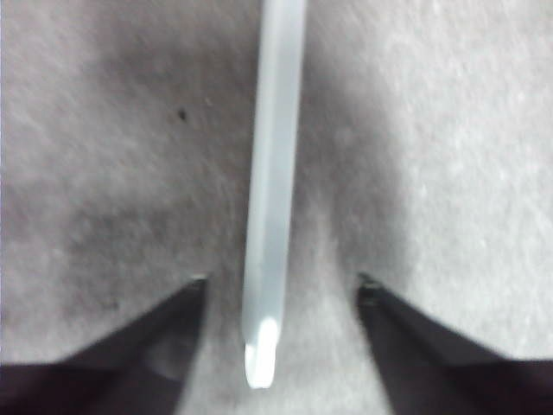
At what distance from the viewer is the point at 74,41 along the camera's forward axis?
0.473ft

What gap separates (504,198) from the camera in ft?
0.574

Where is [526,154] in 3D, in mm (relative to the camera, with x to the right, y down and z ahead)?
(111, -24, 180)

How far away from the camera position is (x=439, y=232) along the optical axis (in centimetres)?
16.7

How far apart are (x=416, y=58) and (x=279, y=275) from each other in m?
0.112

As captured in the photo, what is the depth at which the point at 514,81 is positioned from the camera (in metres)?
0.182

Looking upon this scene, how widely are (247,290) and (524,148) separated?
0.459 feet

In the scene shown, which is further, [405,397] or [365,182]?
[365,182]

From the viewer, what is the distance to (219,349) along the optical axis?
0.473 ft

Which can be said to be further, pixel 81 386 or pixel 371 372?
pixel 371 372

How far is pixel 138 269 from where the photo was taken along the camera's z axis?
141 millimetres

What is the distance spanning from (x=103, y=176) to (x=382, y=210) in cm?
10.8

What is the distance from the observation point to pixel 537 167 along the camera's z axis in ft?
0.590

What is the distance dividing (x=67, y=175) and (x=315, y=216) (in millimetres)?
92

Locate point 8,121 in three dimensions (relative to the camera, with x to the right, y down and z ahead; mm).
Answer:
(-96, -30, 137)

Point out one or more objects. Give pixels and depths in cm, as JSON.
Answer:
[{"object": "handle", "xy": [272, 190], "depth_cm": 15.0}]

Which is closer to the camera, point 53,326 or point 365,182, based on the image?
point 53,326

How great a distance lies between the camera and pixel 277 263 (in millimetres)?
149
